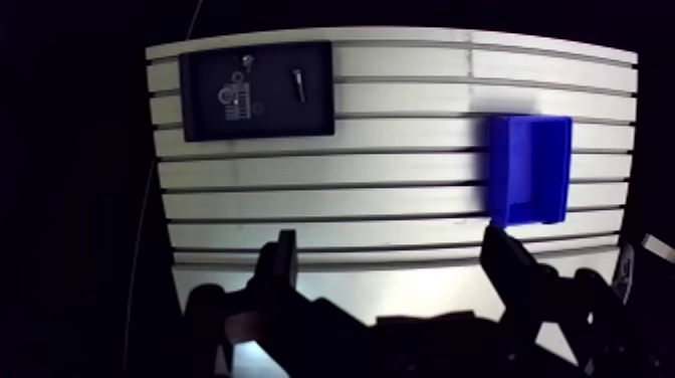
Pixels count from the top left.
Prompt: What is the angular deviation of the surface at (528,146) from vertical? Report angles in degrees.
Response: 89°.

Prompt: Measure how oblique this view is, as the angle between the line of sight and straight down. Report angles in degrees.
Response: 16°.

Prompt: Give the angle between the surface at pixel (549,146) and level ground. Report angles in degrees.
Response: 84°.

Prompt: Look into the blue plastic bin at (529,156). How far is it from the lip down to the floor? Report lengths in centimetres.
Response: 7 cm.

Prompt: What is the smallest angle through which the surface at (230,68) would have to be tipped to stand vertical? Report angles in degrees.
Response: 87°.

